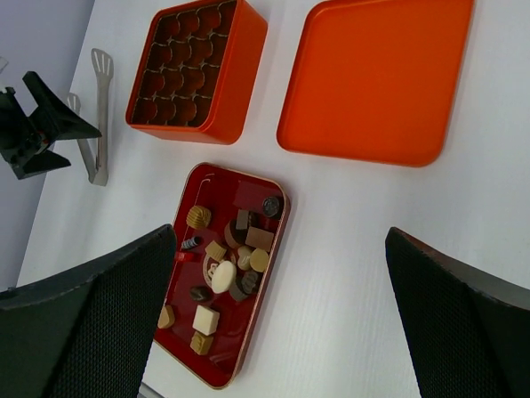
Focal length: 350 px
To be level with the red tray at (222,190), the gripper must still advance 20.9 cm.
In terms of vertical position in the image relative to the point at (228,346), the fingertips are further up.
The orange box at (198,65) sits 37.7 cm from the gripper's fingertips.
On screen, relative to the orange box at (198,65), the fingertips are lower.
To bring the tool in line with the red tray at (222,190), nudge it left.
